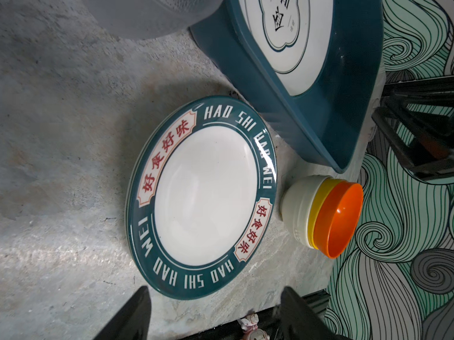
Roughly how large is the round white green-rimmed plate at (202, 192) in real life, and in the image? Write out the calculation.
Actual span ≈ 18.7 cm
Opposite edges: (166, 295), (234, 99)
Span in pixels = √((234 − 166)² + (295 − 99)²) = 207 px
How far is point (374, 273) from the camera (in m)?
0.652
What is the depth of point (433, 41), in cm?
54.7
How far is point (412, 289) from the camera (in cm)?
59.0
